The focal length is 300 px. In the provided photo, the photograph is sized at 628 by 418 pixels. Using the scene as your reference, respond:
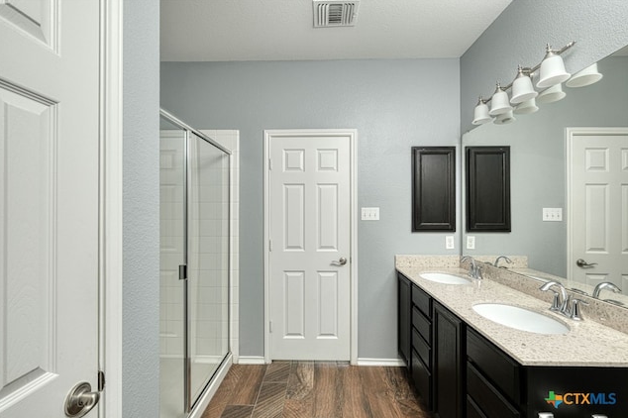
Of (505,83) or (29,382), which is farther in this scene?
(505,83)

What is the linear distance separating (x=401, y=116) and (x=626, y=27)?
5.09 feet

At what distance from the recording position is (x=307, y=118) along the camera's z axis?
9.17 ft

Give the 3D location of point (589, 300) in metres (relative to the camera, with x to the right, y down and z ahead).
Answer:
(1.33, 0.44, 1.44)

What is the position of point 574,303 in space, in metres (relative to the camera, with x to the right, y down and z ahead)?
(1.26, 0.46, 1.45)

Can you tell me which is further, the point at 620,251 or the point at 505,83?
the point at 505,83

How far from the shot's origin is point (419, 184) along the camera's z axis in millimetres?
2733

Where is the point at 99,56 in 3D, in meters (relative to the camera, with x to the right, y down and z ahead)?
(-0.54, -0.38, 0.75)

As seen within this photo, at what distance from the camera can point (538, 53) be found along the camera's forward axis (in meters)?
1.83

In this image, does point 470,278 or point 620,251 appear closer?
point 620,251

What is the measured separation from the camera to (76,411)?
0.68m

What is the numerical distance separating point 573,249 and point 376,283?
4.89ft

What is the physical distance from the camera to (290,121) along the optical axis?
2.80 metres

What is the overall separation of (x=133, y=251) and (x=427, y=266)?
2442 millimetres

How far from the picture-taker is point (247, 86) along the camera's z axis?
2811 mm

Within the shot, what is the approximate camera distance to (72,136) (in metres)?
0.68

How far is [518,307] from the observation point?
163 centimetres

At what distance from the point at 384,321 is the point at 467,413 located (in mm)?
1285

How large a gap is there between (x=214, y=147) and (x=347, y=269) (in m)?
1.58

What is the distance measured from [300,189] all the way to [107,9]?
2.08 metres

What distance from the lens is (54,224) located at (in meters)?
0.64

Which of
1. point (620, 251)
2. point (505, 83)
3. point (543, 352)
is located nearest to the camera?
point (543, 352)

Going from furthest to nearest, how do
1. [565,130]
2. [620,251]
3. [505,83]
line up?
[505,83]
[565,130]
[620,251]
